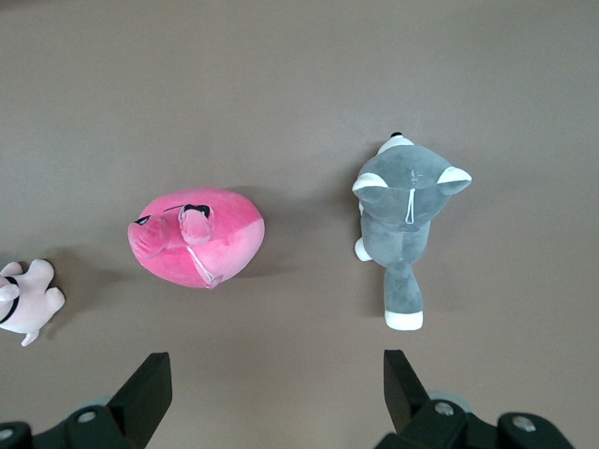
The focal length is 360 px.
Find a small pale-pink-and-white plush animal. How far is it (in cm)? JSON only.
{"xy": [26, 301], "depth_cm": 57.5}
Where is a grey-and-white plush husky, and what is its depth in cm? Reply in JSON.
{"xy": [404, 217], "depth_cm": 45.5}
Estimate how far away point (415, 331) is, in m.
0.621
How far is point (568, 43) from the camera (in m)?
0.542
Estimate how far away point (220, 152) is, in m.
0.592
